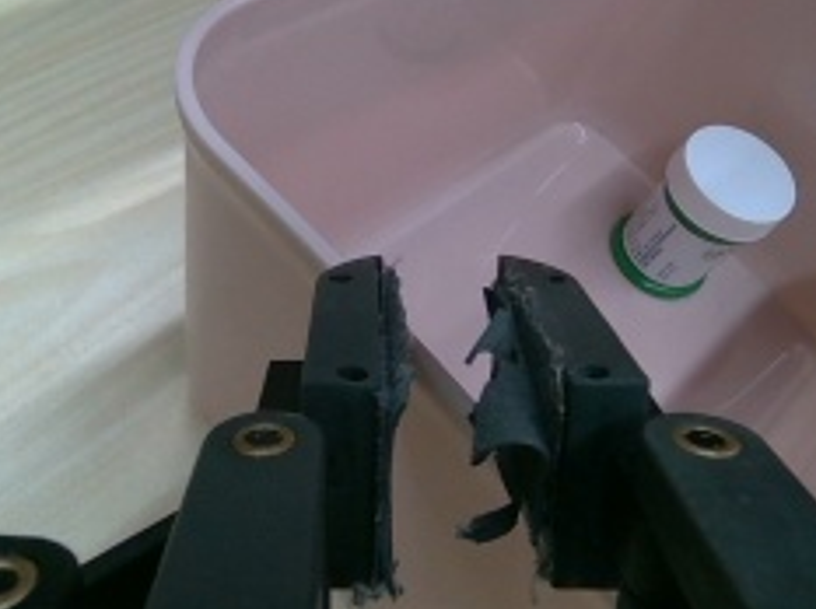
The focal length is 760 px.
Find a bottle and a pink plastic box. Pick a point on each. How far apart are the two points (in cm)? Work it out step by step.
Bottle: pixel (719, 201), depth: about 24.0 cm
Pink plastic box: pixel (446, 89), depth: about 22.7 cm
Difference in the image plane: about 9.3 cm
Depth difference = 24.0 - 22.7 = 1.3 cm
Distance = sqrt(difference in the image plane^2 + depth difference^2) = sqrt(9.3^2 + 1.3^2) = 9.4 cm
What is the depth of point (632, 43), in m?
0.28
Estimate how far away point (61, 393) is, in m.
0.22
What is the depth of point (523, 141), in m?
0.31
